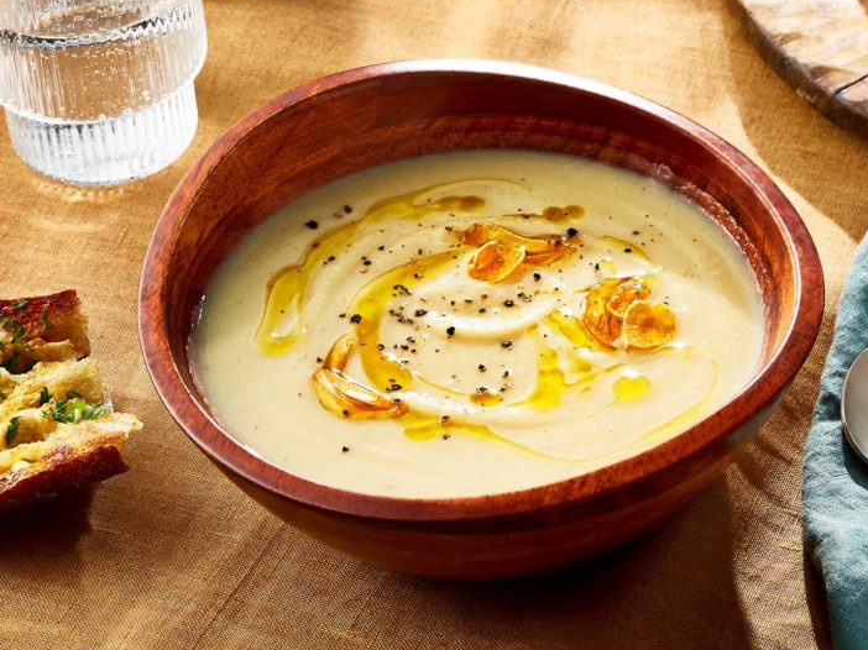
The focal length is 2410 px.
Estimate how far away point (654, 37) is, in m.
0.918
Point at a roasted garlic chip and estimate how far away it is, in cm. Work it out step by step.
Location: (510, 250)
Edges: (466, 246), (571, 245)
Size in the image = √((571 - 466)² + (246 - 245)²) = 105 px
Real size ≈ 3.2 cm
Distance = focal length · real size / size in the image = 2410 · 3.2 / 105 = 73.4 cm
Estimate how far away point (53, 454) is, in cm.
70.0
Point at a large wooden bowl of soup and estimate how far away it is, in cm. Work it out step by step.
Location: (474, 310)
Edges: (140, 305), (817, 315)
Size in the image = √((817 - 140)² + (315 - 305)²) = 677 px
Real size ≈ 19.6 cm
Distance = focal length · real size / size in the image = 2410 · 19.6 / 677 = 69.8 cm
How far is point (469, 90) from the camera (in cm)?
75.2
